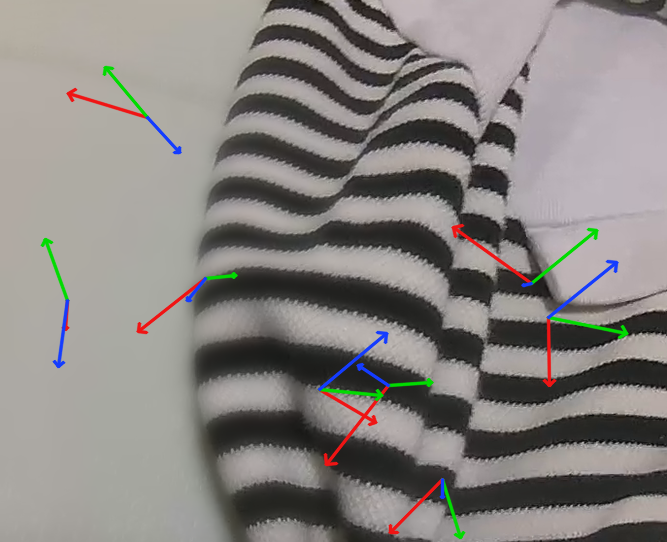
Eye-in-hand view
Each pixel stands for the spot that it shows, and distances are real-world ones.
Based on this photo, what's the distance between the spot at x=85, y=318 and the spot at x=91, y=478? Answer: 1.7 in
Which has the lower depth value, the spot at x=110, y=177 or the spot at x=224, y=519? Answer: the spot at x=224, y=519
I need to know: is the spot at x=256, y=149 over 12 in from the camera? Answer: no
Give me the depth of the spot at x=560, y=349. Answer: 7.3 in
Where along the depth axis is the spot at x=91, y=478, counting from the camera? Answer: 6.6 in
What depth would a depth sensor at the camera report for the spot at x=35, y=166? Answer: 7.8 in
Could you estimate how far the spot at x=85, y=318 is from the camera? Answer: 7.2 in
